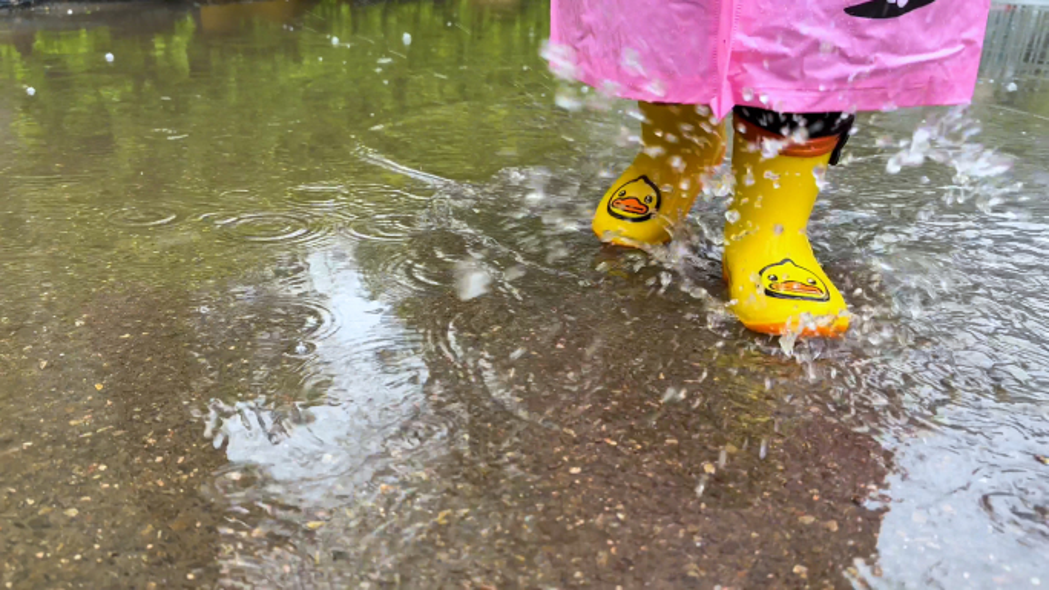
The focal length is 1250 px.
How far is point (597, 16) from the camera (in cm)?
128.4
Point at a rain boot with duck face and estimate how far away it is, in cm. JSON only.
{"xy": [778, 238], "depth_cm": 124.2}
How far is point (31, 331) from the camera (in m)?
1.15
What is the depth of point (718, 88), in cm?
118.2
